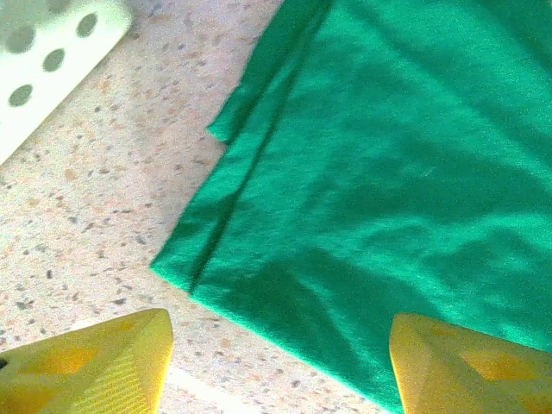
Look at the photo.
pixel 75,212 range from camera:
0.128 metres
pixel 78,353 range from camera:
0.072 metres
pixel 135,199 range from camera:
0.130 metres
